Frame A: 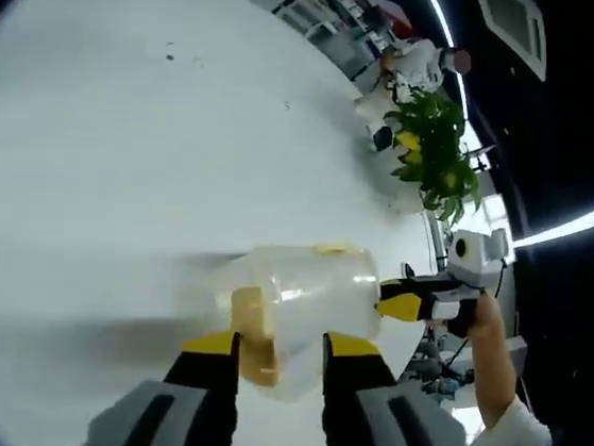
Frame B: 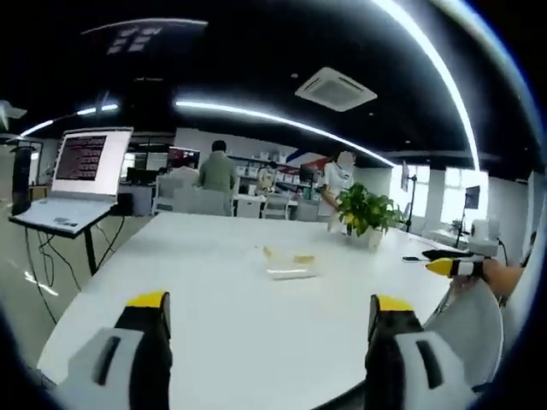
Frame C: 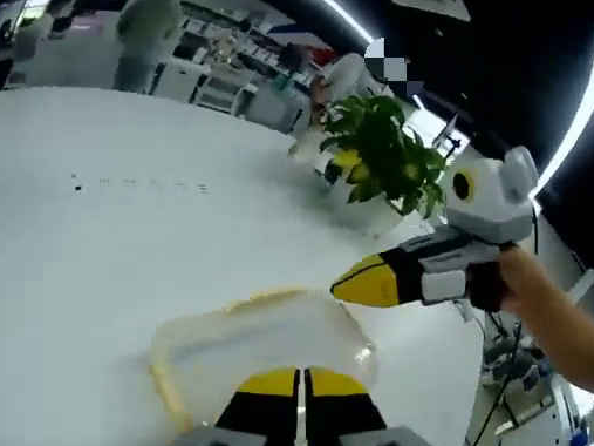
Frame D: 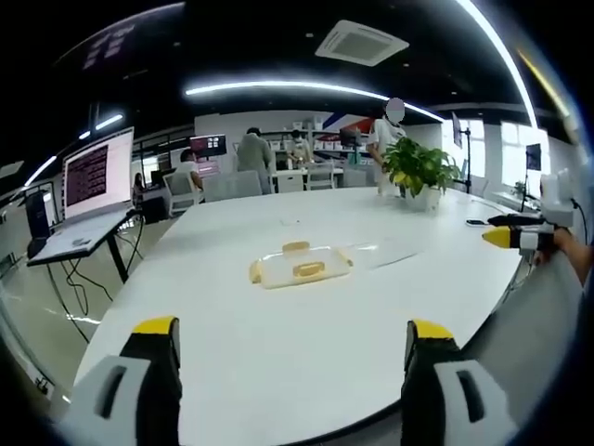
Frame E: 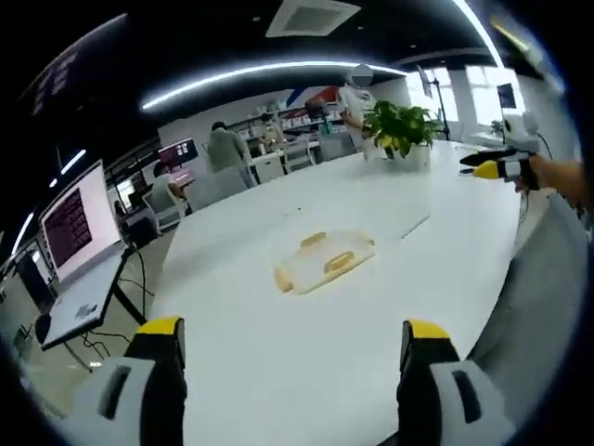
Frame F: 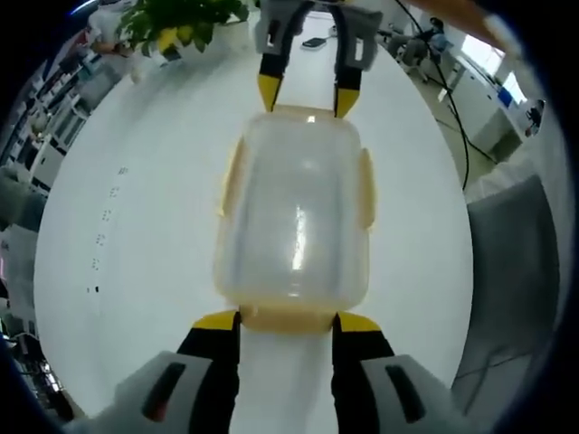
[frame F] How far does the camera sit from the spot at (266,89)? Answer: 14.2 cm
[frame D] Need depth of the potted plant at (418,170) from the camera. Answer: 68.2 cm
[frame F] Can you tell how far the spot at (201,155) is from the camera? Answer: 23.8 cm
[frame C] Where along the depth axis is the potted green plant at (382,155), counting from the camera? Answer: 50.0 cm
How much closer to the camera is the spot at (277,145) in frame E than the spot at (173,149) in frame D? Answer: 63.1 cm
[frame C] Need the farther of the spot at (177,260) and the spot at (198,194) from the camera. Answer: the spot at (198,194)
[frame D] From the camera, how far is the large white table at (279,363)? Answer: 19.3 cm
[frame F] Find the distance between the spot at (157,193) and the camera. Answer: 22.2 cm
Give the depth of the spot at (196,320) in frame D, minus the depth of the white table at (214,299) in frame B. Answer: -7.8 cm
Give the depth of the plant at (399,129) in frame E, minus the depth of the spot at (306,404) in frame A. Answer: 44.4 cm
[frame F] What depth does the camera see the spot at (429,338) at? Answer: 15.8 cm
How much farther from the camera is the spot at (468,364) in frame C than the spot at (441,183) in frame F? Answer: 18.8 cm
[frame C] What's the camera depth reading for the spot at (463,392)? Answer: 31.6 cm
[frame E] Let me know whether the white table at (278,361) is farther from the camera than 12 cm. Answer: yes
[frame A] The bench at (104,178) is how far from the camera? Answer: 12.2 cm
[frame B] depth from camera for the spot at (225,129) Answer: 540.7 cm
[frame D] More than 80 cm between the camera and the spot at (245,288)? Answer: no
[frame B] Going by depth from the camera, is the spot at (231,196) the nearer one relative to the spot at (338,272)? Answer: no
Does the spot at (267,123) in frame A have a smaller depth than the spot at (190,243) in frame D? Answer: yes
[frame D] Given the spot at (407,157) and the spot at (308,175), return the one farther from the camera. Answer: the spot at (308,175)
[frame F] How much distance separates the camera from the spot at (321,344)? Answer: 16.7 cm
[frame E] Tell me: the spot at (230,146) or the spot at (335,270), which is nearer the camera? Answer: the spot at (335,270)
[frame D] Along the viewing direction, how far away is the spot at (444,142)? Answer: 421.9 cm
